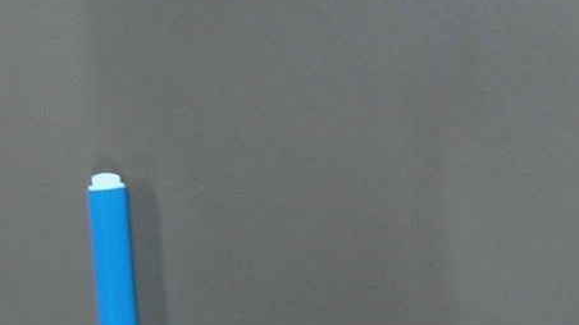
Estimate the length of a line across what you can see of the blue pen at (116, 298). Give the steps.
Physical size ≈ 1.5 cm
Endpoints: (96, 300), (133, 297)
Size in pixels = √((133 - 96)² + (300 - 297)²) = 37 px
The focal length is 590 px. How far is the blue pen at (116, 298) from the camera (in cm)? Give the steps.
Depth = focal length · physical size / size in pixels = 590 · 1.5 / 37 = 23.9 cm
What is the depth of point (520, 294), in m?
0.24
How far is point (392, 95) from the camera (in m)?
0.25
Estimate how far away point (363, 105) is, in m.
0.25
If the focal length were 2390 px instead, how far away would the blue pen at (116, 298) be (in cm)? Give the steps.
Depth = focal length · physical size / size in pixels = 2390 · 1.5 / 37 = 96.9 cm
